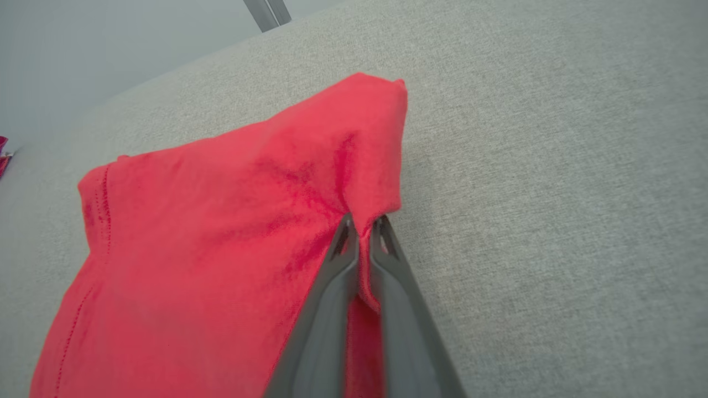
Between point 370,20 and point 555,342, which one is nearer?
point 555,342

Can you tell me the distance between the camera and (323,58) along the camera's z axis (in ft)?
0.79

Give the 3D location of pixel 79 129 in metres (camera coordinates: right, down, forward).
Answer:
(-0.337, -0.086, 0.322)

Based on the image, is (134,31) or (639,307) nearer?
(639,307)

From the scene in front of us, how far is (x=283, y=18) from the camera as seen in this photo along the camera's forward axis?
555 mm

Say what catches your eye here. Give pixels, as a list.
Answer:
- red cloth (220, 232)

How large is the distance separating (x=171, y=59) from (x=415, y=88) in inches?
25.21

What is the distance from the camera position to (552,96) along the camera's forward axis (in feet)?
0.53

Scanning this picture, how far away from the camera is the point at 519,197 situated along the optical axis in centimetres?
14.1

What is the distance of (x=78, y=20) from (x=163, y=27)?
0.15 metres

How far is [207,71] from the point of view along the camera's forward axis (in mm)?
297

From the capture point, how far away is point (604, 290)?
11.6 centimetres

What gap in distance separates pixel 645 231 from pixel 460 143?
0.317 feet

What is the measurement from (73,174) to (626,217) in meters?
0.45

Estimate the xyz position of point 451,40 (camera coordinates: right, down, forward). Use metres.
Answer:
(0.078, -0.124, 0.210)

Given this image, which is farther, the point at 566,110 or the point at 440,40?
the point at 440,40

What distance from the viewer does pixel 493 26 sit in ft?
0.67

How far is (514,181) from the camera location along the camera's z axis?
145 mm
